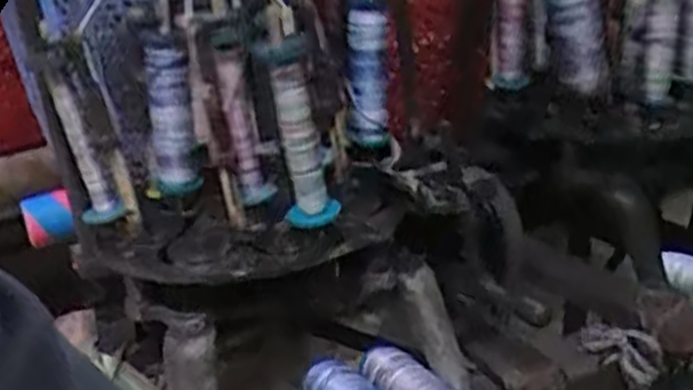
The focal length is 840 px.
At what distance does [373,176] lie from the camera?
0.81 m

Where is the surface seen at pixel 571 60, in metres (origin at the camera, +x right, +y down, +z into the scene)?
(0.238, -0.143, 0.894)

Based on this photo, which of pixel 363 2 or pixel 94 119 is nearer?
pixel 94 119

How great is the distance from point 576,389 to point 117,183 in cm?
46.2

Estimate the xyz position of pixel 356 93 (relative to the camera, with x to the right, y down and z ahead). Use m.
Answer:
(0.009, -0.100, 0.824)

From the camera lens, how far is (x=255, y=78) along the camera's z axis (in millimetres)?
720

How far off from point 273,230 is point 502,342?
301mm

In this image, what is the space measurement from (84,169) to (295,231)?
195mm

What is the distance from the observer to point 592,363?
0.83m

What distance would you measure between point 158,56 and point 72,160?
0.12 metres

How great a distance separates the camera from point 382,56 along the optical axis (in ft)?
2.62

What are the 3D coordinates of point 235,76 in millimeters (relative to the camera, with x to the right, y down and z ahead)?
(-95, -101, 719)

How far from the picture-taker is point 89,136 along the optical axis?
71.7cm

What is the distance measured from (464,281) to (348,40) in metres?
0.26

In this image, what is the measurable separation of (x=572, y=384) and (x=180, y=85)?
18.15 inches

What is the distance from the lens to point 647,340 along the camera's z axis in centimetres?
83.0

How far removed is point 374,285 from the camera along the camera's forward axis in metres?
0.75

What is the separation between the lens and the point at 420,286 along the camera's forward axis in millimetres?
779

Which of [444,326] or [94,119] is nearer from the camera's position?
[94,119]

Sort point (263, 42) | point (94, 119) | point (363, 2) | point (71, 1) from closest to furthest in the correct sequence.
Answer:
point (263, 42) → point (94, 119) → point (363, 2) → point (71, 1)

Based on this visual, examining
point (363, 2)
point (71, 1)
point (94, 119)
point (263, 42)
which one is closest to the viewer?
point (263, 42)

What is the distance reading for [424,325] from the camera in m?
0.79
